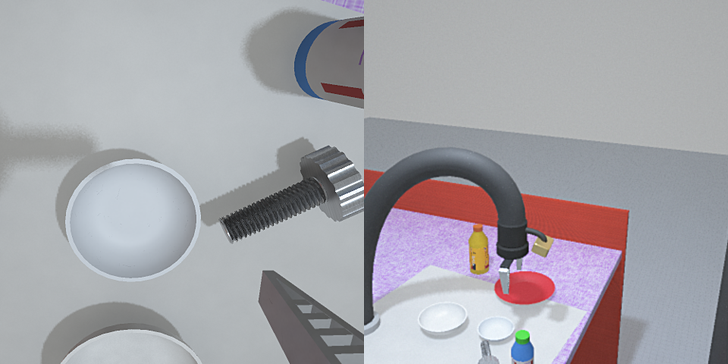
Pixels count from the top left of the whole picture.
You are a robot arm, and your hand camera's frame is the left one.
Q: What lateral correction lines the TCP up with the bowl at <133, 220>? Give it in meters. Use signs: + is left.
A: -0.019
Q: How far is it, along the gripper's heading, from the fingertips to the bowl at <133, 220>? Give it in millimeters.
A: 143
